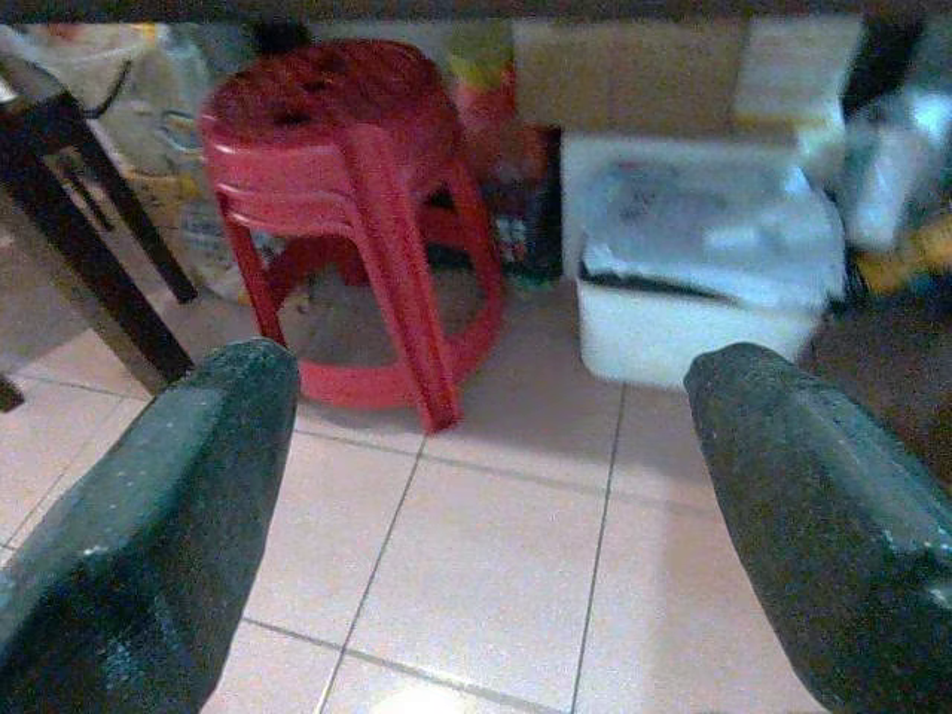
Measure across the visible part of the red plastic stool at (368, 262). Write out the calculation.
Real span ≈ 52.0 cm
Endpoints: (302, 49), (413, 404)
Span in the image = √((413 - 302)² + (404 - 49)²) = 372 px
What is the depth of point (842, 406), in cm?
7.2
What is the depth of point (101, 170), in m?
0.996
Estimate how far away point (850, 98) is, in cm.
91.3
